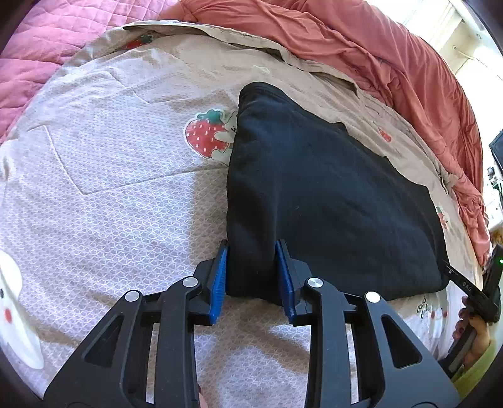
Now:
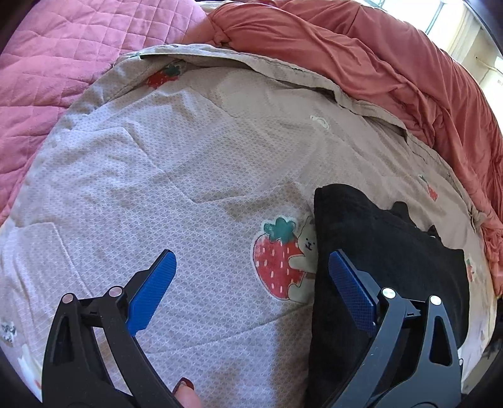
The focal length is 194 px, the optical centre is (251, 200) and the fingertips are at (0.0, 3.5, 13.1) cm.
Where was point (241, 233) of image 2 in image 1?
[178, 118]
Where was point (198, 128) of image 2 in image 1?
[159, 68]
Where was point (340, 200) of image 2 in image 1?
[254, 88]
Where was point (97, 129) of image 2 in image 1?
[86, 73]
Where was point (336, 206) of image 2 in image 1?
[251, 93]
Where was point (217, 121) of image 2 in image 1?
[173, 64]
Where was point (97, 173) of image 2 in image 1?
[83, 94]
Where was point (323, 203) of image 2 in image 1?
[242, 95]
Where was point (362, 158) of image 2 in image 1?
[299, 93]
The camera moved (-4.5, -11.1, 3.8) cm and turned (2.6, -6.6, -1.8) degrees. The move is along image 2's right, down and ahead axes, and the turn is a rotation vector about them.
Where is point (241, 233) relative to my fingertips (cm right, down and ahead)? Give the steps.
Same point in image 1: (178, 118)
Lens distortion: too large to triangulate
Depth ≈ 16.0 cm
Right of the camera = (x - centre x) * depth / focal length = (241 - 251) * 16.0 / 194 = -0.8 cm
Down from the camera = (y - centre y) * depth / focal length = (233 - 200) * 16.0 / 194 = 2.7 cm
From the fingertips = (right, down, depth) - fingertips = (-0.8, 2.7, 16.0) - (0.0, 3.5, 13.1) = (-0.8, -0.8, 2.9) cm
Between the fingers? no
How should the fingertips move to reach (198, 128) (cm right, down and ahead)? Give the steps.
Same point in image 1: (159, 68)
Lens distortion: too large to triangulate
Depth ≈ 20.2 cm
Right of the camera ≈ -5.9 cm
Down from the camera ≈ -8.1 cm
From the fingertips = (right, down, depth) - fingertips = (-5.9, -8.1, 20.2) - (0.0, 3.5, 13.1) = (-5.9, -11.6, 7.1) cm
Between the fingers? no
